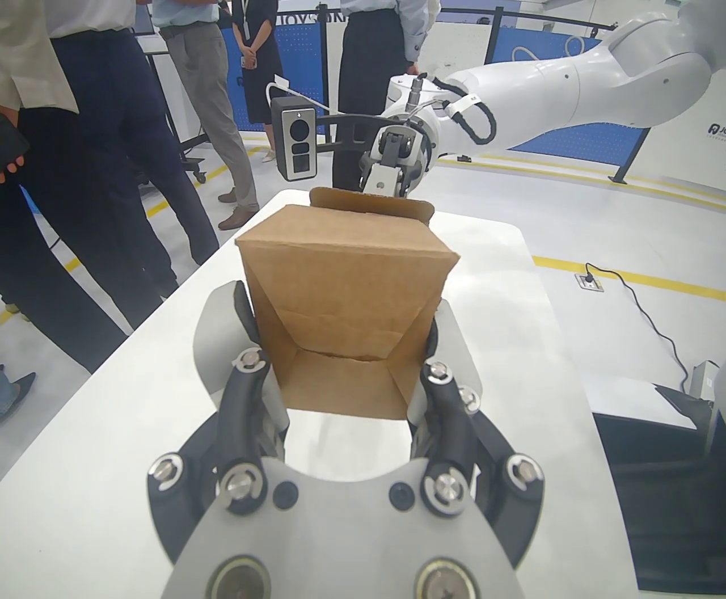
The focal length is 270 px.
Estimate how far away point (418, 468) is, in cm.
6.3
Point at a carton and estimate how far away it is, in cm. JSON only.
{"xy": [346, 282], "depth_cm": 9.0}
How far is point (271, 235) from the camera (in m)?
0.09
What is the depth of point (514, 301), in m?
0.45
